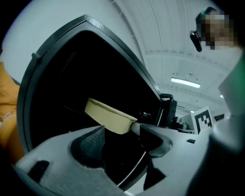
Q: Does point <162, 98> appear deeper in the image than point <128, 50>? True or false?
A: True
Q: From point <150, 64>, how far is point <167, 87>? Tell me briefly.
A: From point <150, 64> to point <167, 87> it is 6 ft.
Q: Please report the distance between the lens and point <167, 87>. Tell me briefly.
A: Point <167, 87> has a depth from the camera of 9 ft.
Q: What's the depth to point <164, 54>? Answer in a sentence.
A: The estimated depth of point <164, 54> from the camera is 5 ft.
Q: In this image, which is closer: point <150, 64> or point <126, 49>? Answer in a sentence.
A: In the comparison between point <150, 64> and point <126, 49>, the closer to the camera is point <126, 49>.
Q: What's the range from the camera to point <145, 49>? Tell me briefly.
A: The camera depth at point <145, 49> is 5 ft.
